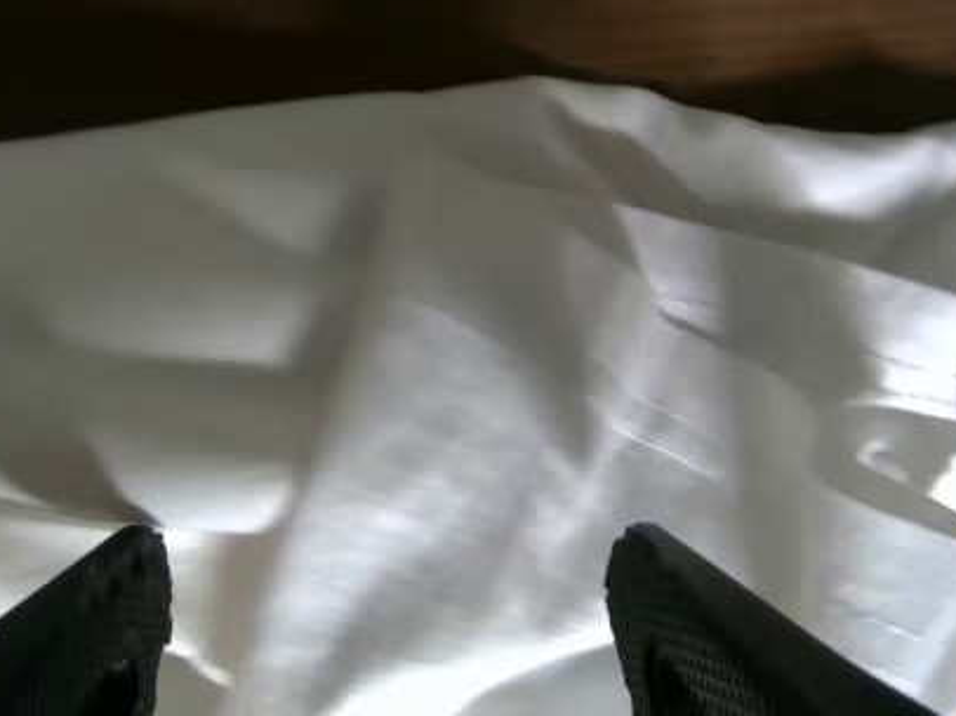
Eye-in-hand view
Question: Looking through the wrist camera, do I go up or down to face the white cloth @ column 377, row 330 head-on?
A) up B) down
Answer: A) up

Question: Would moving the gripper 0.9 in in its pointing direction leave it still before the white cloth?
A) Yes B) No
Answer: A) Yes

